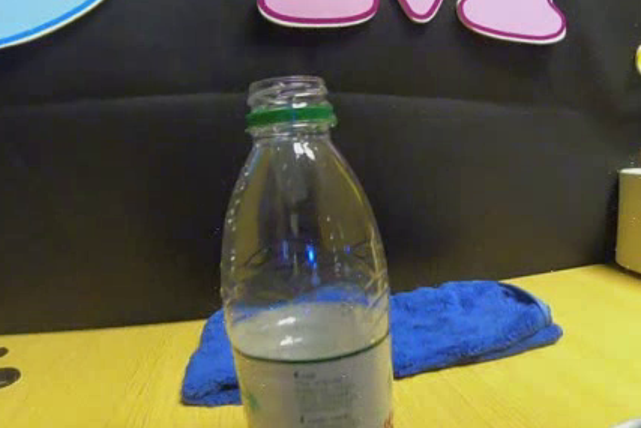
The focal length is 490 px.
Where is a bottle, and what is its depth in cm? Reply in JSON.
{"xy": [306, 278], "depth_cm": 14.2}
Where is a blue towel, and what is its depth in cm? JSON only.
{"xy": [467, 320], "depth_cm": 41.8}
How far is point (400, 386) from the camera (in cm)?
34.5
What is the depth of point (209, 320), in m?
0.470
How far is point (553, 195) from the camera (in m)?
0.537
